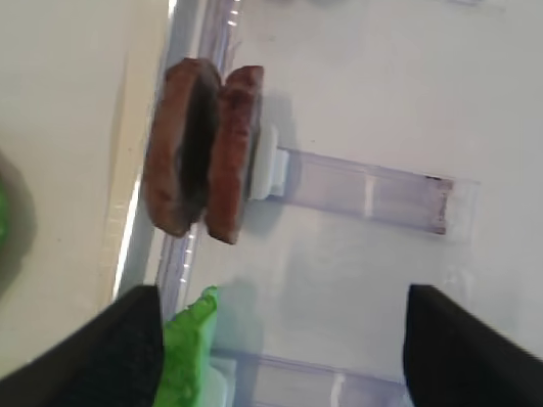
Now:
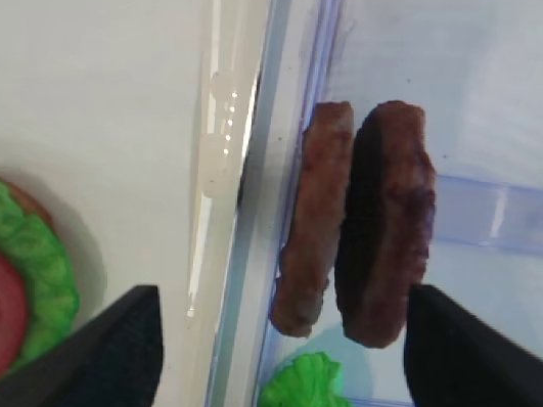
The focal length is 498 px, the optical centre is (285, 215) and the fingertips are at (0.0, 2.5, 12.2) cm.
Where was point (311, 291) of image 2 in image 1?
[165, 162]
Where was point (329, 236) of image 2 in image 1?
[178, 118]
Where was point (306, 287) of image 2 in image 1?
[161, 159]
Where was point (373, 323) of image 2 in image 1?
[215, 199]
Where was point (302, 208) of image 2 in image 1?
[161, 103]
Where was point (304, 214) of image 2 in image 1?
[162, 106]
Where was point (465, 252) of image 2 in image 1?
[321, 215]
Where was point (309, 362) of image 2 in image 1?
[202, 307]
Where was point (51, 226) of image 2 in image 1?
out of view
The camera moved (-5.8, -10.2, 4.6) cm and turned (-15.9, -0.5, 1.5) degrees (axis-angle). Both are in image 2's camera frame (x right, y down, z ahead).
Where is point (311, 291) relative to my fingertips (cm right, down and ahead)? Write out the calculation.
In image 1: (165, 162)
Lens distortion: small
Without the rotation = (165, 162) rotated by (15.9, 0.5, -1.5) degrees = (158, 18)
Parallax in y = 18 - 291 = -273 px
Pixels from centre = 18 - 215 = -197 px
Depth = (focal length * move down - pixels from centre * move ahead) / parallax = (498 * (-10.2) - (-197) * 4.6) / (-273) = (-5079.6 - (-906.2)) / (-273) = -4173.4 / (-273) = 15.3 cm
Right of the camera = (x - centre x) * depth / focal length = (311 - 285) * 15.3 / 498 = 0.8 cm
Down from the camera = (y - centre y) * depth / focal length = (291 - 215) * 15.3 / 498 = 2.3 cm
From the fingertips = (right, down, depth) - fingertips = (0.8, 2.3, 15.3) - (0.0, 2.5, 12.2) = (0.8, -0.2, 3.1) cm
Between the fingers? no
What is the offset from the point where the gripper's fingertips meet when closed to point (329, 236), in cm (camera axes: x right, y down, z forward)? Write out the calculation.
In image 1: (178, 118)
Lens distortion: small
Without the rotation = (178, 118) rotated by (15.9, 0.5, -1.5) degrees = (167, -34)
Parallax in y = -34 - 236 = -270 px
Pixels from centre = -34 - 215 = -249 px
Depth = (focal length * move down - pixels from centre * move ahead) / parallax = (498 * (-10.2) - (-249) * 4.6) / (-270) = (-5079.6 - (-1145.4)) / (-270) = -3934.2 / (-270) = 14.6 cm
Right of the camera = (x - centre x) * depth / focal length = (329 - 285) * 14.6 / 498 = 1.3 cm
Down from the camera = (y - centre y) * depth / focal length = (236 - 215) * 14.6 / 498 = 0.6 cm
From the fingertips = (right, down, depth) - fingertips = (1.3, 0.6, 14.6) - (0.0, 2.5, 12.2) = (1.3, -1.9, 2.4) cm
Between the fingers? no
